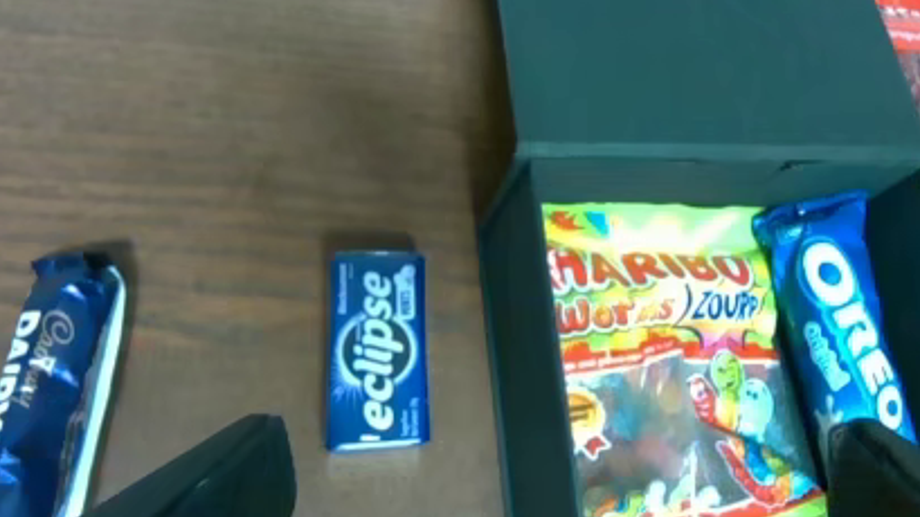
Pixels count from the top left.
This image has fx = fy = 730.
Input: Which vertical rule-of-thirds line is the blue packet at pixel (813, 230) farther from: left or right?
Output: left
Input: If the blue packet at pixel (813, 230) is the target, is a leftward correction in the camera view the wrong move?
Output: yes
